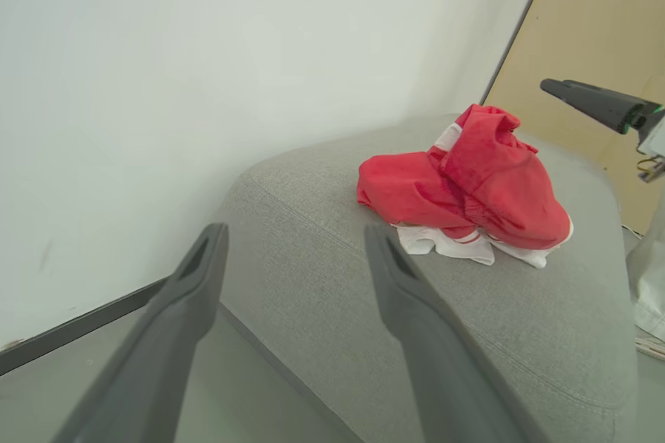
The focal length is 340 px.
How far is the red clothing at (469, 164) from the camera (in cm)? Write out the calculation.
True size: about 13.8 cm
Edge pixels: (459, 237), (478, 105)
Apparent size = sqrt((478 - 459)^2 + (237 - 105)^2) = 133 px
Distance from the camera = focal length * true size / apparent size = 340 * 13.8 / 133 = 35.3 cm
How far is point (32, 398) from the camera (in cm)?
45.3
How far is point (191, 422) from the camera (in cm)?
48.3
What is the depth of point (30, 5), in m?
0.304
